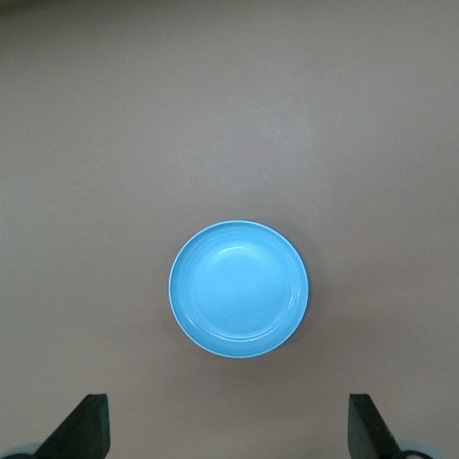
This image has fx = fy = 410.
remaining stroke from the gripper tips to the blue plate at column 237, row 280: 16.7 in.
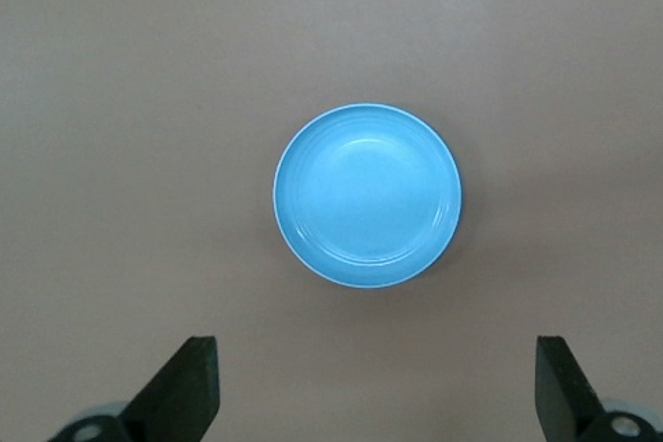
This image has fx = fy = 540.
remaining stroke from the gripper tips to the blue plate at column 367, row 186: 16.5 in.
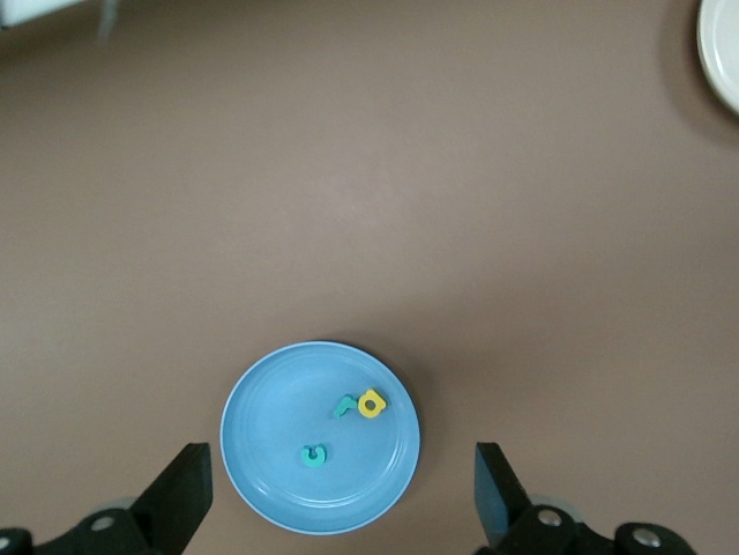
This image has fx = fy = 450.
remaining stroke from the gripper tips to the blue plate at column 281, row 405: 11.3 in.
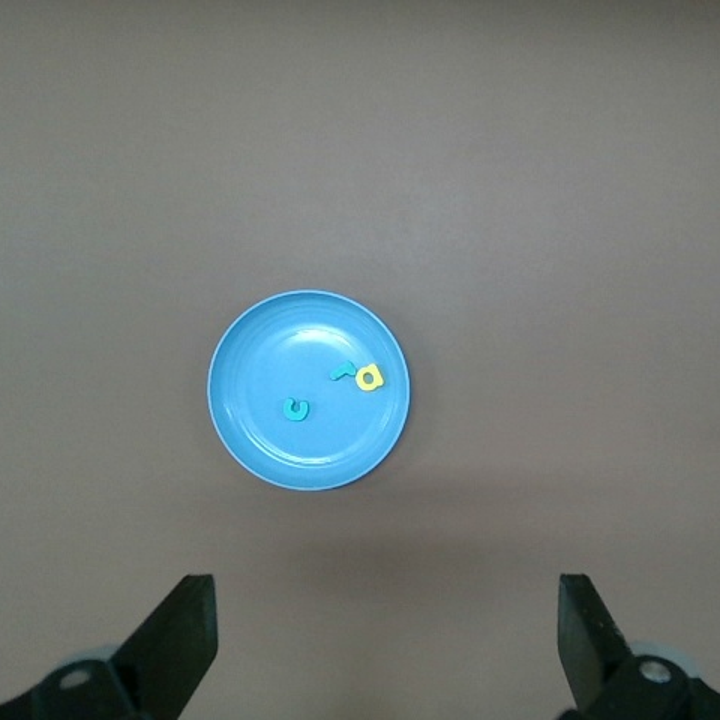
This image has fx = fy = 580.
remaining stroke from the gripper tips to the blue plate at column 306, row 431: 16.6 in.
